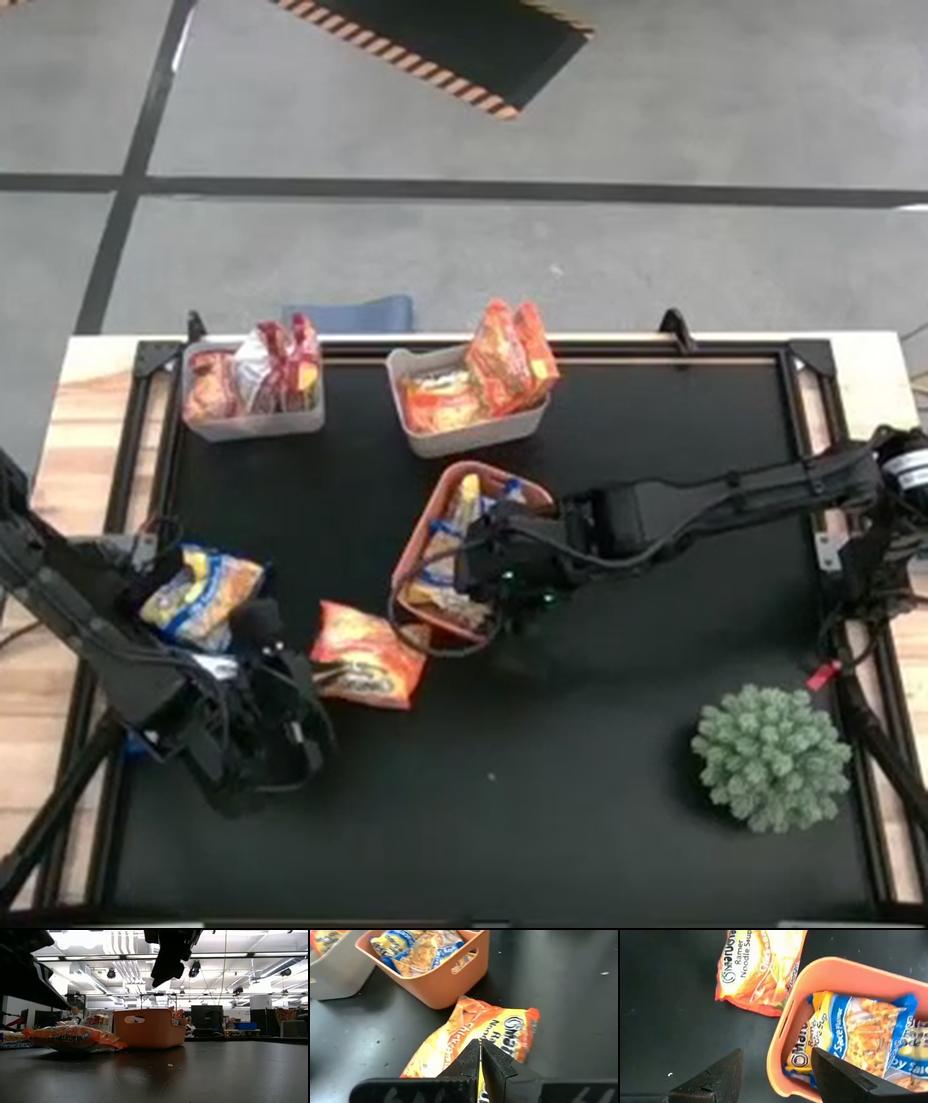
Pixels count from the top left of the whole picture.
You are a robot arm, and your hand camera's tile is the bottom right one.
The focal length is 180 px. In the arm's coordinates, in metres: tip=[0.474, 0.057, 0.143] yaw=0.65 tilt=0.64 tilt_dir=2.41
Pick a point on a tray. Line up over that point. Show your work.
Tray: pixel (852, 976)
Spot straight below the gripper: (786, 1065)
Error right in the picture ≈ 0.072 m
Error up in the picture ≈ 0.086 m
Picture right, in the arm's axes = (cos(yaw), sin(yaw)) = (cos(0.65), sin(0.65)) = (0.796, 0.605)
Picture up, in the arm's axes = (-sin(yaw), cos(yaw)) = (-0.605, 0.796)
Move = error right × picture right + error up × picture up = 0.072 × (0.796, 0.605) + 0.086 × (-0.605, 0.796) = (0.005, 0.112) m
Target = tip + move = (0.474, 0.057) + (0.005, 0.112) = (0.479, 0.169) m
Length of the move = √(0.005² + 0.112²) = 0.112 m
Lined up already (within 0.02 m)? 0.112 ≥ 0.02, so no
